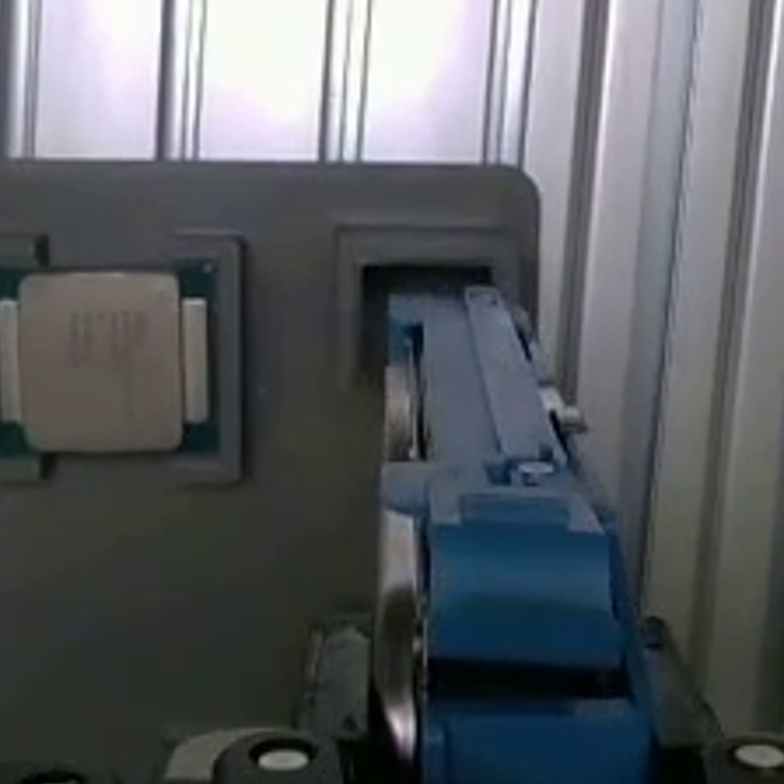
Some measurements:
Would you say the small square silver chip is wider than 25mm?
yes

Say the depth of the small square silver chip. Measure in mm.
317mm

